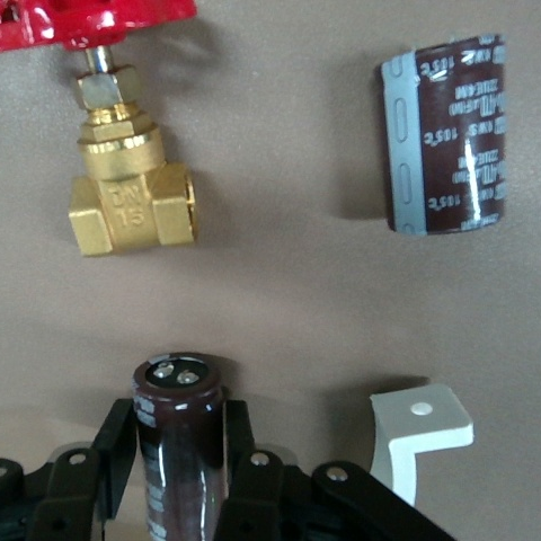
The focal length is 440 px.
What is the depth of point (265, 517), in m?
0.087
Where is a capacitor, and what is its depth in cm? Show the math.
Pixel: (444, 96)
Edge pixels: (442, 45), (452, 231)
Size in the image = √((452 − 442)² + (231 − 45)²) = 186 px
True size ≈ 4.6 cm
Distance = focal length × true size ÷ size in the image = 440 × 4.6 ÷ 186 = 10.9 cm
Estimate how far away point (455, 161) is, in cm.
11.0
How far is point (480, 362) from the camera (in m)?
0.152
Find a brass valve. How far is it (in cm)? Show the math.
Pixel: (133, 202)
Edge pixels: (110, 53), (137, 247)
Size in the image = √((137 − 110)² + (247 − 53)²) = 196 px
True size ≈ 5.2 cm
Distance = focal length × true size ÷ size in the image = 440 × 5.2 ÷ 196 = 11.7 cm
